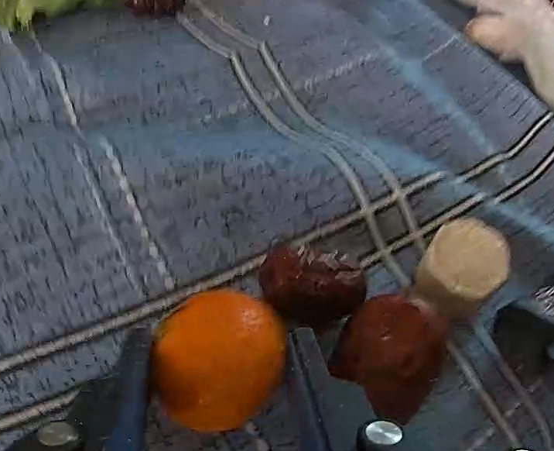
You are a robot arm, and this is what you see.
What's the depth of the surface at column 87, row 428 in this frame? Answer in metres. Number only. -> 0.075
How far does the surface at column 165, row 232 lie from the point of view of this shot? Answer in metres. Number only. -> 0.142
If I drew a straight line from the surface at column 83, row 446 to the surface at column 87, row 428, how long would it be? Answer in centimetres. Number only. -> 0.5
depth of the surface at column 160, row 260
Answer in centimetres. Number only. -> 13.9
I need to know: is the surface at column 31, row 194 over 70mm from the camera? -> yes
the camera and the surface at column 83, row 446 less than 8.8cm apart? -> yes
